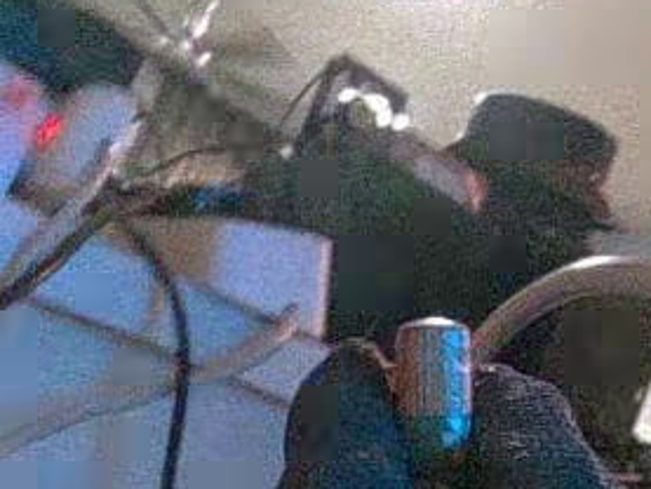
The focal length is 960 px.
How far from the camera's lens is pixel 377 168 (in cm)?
66.3

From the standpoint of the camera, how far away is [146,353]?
1.542 ft

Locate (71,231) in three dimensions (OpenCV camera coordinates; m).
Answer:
(-0.110, -0.005, 0.420)

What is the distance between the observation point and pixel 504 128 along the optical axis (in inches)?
31.76

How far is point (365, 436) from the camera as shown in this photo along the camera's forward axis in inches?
3.09

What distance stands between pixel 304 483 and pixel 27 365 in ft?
1.32

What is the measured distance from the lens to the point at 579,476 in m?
0.07

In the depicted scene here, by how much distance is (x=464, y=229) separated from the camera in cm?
70.8

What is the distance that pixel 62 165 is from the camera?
0.44 meters

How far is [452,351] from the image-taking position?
0.297 ft

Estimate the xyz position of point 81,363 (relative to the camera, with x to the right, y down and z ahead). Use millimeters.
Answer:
(-118, 58, 458)

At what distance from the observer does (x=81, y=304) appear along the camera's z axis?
0.44m

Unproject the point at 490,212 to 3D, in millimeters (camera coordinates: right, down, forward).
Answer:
(128, -23, 743)
